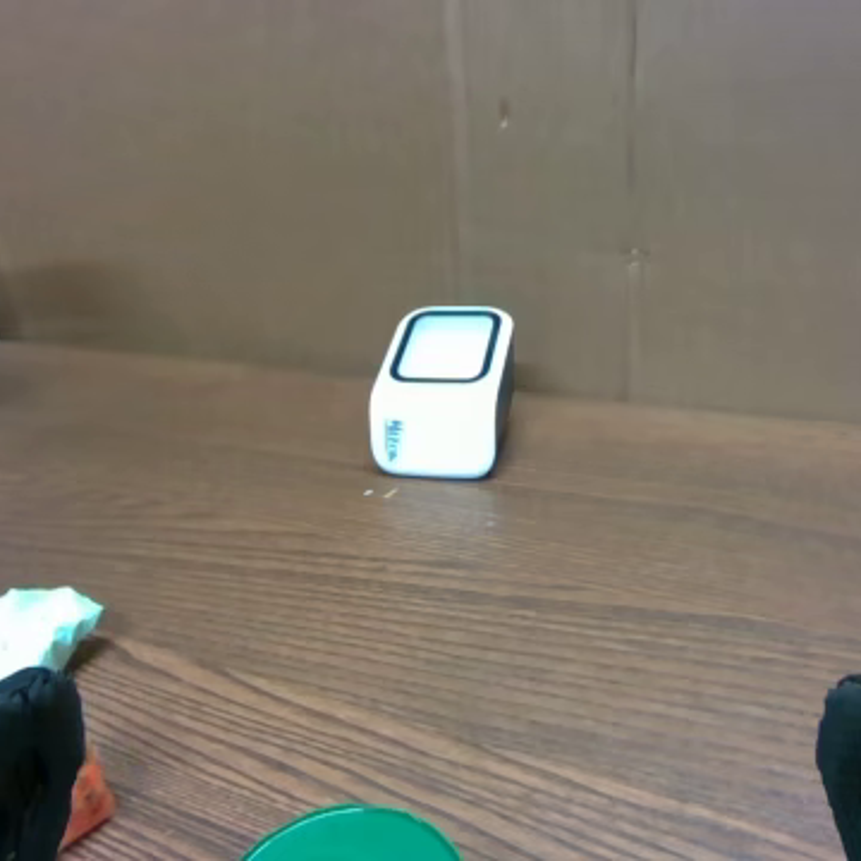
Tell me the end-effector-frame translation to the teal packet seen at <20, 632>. left 0.210m / down 0.173m / forward 0.224m
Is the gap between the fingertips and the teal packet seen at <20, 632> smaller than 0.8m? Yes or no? yes
